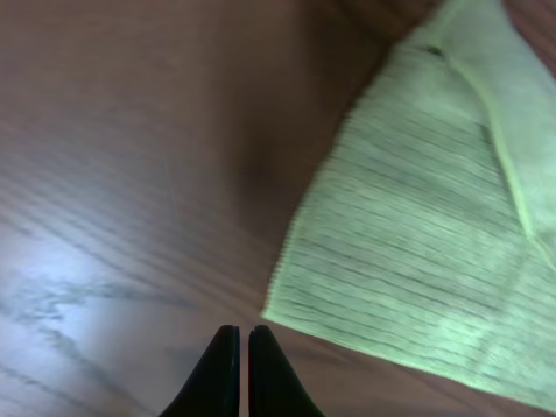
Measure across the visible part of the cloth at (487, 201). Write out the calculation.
Physical span ≈ 20.9 cm
Endpoints: (433, 373), (534, 56)
Span in the image = sqrt((534 - 433)^2 + (373 - 56)^2) = 333 px
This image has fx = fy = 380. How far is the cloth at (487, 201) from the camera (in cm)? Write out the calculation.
Distance = focal length * physical span / span in the image = 380 * 20.9 / 333 = 23.8 cm
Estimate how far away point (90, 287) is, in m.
0.208
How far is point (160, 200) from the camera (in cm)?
20.7
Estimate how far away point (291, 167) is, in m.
0.216
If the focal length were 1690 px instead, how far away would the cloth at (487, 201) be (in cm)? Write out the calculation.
Distance = focal length * physical span / span in the image = 1690 * 20.9 / 333 = 106.1 cm
